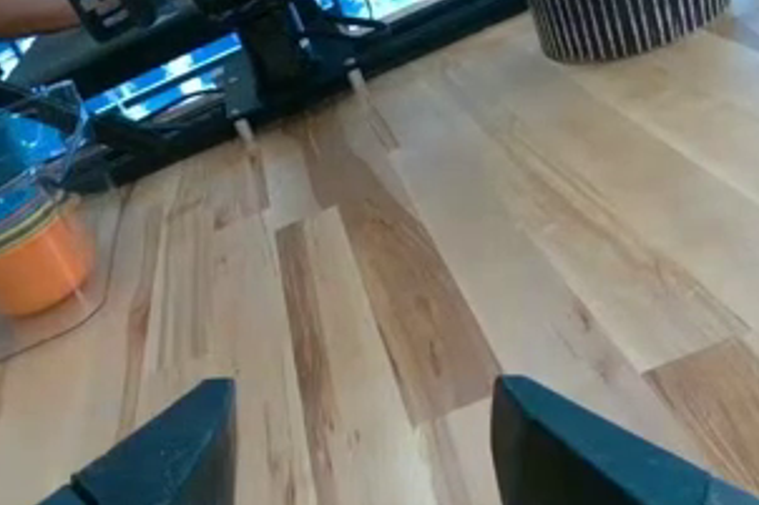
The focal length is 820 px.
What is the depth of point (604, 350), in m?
0.33
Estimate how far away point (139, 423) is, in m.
0.42
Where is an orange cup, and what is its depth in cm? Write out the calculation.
Location: (38, 272)
Endpoints: (22, 241), (64, 298)
Size in pixels = √((64 - 22)² + (298 - 241)²) = 71 px
Physical size ≈ 4.7 cm
Distance = focal length × physical size / size in pixels = 820 × 4.7 / 71 = 54.3 cm
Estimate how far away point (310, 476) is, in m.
0.33
